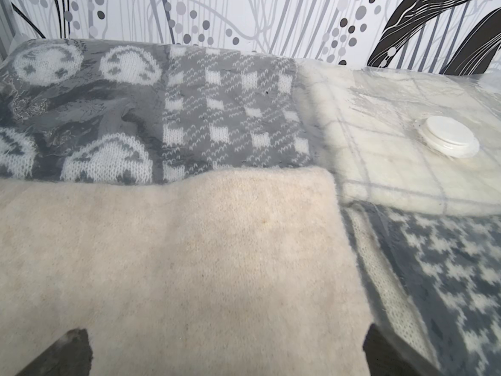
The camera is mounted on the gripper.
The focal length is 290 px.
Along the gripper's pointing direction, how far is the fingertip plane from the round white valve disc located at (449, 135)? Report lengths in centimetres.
Around 17.6 centimetres forward.

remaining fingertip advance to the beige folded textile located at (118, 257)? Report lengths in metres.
Something like 0.058 metres.

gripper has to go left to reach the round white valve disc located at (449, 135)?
Nope

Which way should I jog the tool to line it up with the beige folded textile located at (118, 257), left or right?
I'm going with left.

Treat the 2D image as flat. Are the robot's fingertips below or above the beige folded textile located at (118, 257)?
The robot's fingertips appear below the beige folded textile located at (118, 257) in the 2D image.

